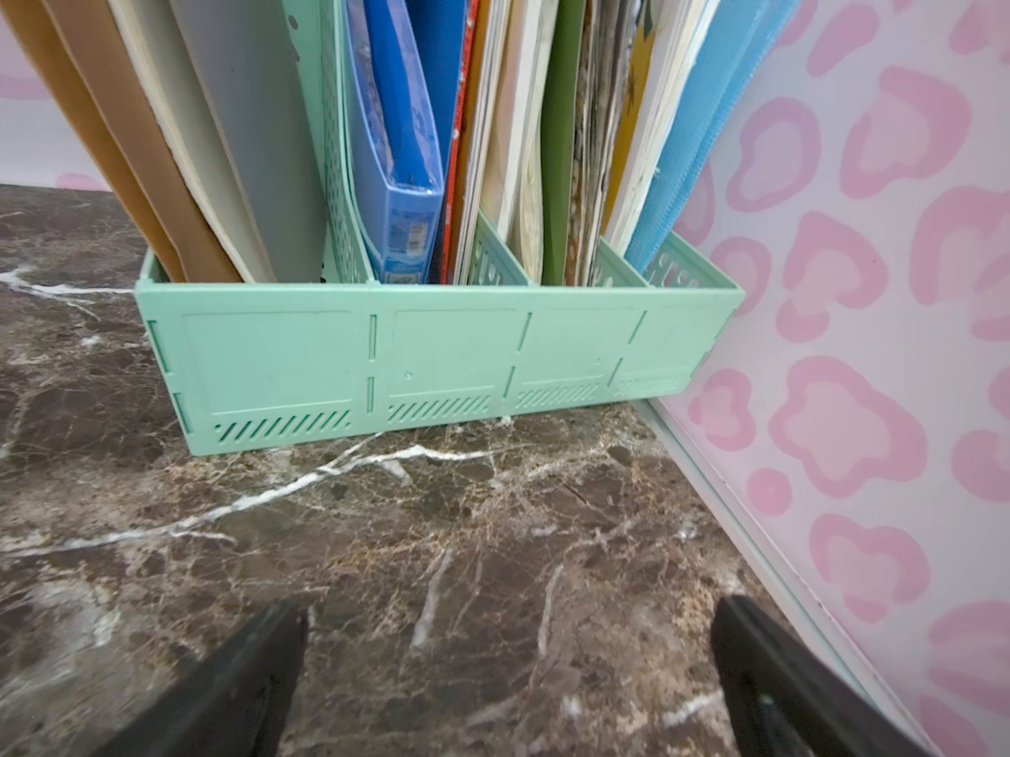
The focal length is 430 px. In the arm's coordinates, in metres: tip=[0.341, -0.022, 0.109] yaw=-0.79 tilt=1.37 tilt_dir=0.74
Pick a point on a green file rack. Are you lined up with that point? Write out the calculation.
Green file rack: pixel (426, 361)
Spot straight below the gripper: (449, 750)
Gap right in the picture: about -0.035 m
Gap up in the picture: about 0.136 m
Picture right, in the arm's axes = (cos(yaw), sin(yaw)) = (cos(-0.79), sin(-0.79)) = (0.704, -0.710)
Picture up, in the arm's axes = (-sin(yaw), cos(yaw)) = (0.710, 0.704)
Move = gap right * picture right + gap up * picture up = -0.035 * (0.704, -0.710) + 0.136 * (0.710, 0.704) = (0.072, 0.121) m
Goal = tip + move = (0.341, -0.022) + (0.072, 0.121) = (0.413, 0.099) m
Length of the move = sqrt(0.072^2 + 0.121^2) = 0.141 m
Lined up (within 0.02 m)? 0.141 >= 0.02, so no
